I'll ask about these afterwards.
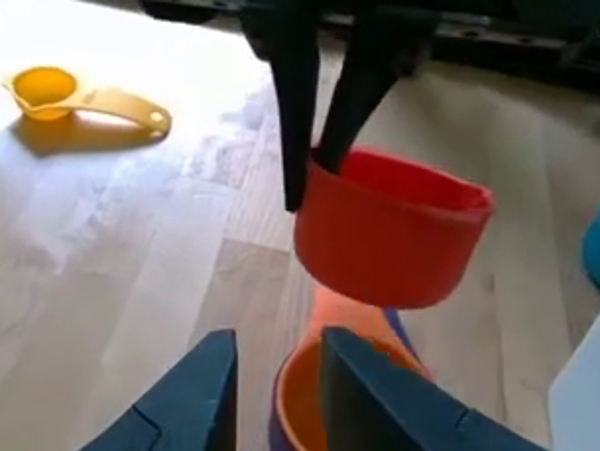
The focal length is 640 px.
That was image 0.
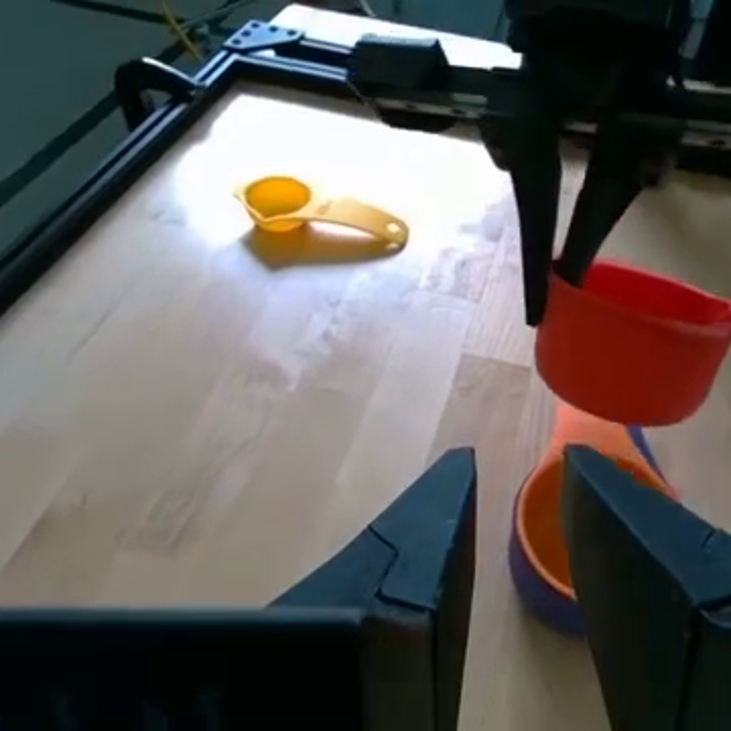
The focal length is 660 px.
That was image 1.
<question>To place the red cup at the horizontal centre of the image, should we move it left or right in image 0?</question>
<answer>left</answer>
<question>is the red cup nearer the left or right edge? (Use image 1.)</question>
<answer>right</answer>
